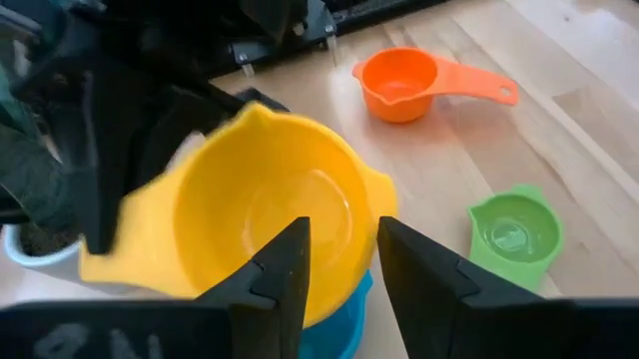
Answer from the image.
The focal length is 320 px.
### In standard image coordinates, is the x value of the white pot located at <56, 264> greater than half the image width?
No

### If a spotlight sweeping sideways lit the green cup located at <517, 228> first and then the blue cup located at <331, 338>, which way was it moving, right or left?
Left

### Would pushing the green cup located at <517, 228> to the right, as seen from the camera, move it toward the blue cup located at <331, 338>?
No

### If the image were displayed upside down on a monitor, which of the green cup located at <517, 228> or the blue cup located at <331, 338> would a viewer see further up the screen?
The blue cup

